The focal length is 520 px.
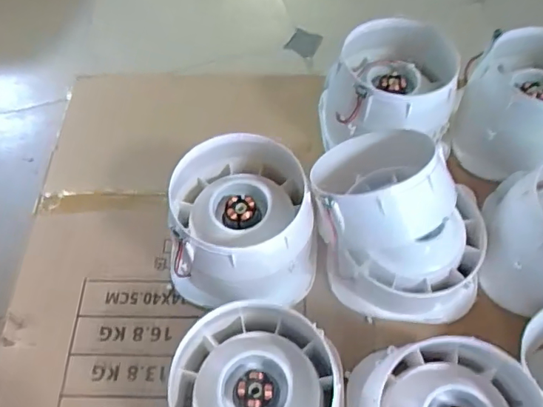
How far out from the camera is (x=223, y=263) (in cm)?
40.9

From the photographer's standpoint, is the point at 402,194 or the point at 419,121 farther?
the point at 419,121

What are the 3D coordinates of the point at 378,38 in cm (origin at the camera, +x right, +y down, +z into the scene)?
(11.2, -17.3, 54.3)

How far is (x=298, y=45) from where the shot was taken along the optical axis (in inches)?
51.29

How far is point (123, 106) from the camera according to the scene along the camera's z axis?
2.003ft

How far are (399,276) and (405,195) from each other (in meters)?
0.069

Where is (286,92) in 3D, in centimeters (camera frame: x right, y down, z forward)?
(1.7, -12.5, 58.8)

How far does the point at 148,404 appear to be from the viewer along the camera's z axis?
17.01 inches

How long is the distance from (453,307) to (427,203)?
10.4cm

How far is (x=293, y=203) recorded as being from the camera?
1.567 ft

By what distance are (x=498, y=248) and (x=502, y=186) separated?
61mm

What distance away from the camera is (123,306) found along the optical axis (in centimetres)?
47.4

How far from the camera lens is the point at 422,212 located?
0.421 metres

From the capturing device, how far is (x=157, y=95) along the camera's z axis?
60.7 centimetres

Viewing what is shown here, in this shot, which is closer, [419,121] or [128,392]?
[128,392]

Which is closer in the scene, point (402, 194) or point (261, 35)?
point (402, 194)

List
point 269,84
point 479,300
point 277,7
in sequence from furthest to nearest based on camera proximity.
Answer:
1. point 277,7
2. point 269,84
3. point 479,300

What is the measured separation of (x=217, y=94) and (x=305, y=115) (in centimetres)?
10.5

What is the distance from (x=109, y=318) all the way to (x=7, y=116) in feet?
2.931

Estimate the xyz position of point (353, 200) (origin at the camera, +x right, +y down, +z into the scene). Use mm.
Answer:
(67, -3, 420)

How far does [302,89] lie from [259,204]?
19.2 centimetres

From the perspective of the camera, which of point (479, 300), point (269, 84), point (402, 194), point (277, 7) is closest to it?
point (402, 194)

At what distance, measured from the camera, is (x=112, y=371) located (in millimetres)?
446
